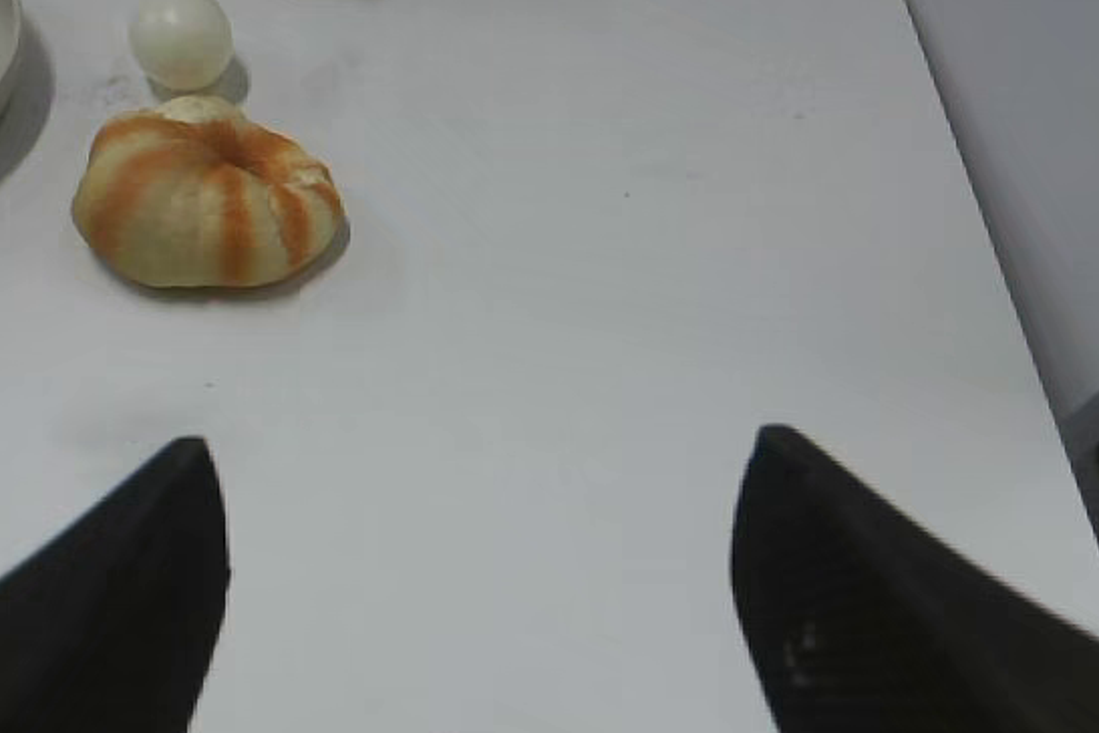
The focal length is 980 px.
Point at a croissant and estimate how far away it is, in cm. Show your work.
Pixel: (196, 198)
Edge pixels: (76, 194), (334, 188)
Span in the image = √((334 - 76)² + (194 - 188)²) = 258 px
Real span ≈ 10.2 cm
Distance from the camera = focal length · real span / span in the image = 980 · 10.2 / 258 = 38.7 cm
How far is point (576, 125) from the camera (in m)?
0.51
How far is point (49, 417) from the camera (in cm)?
37.3
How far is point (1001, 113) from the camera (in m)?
0.52
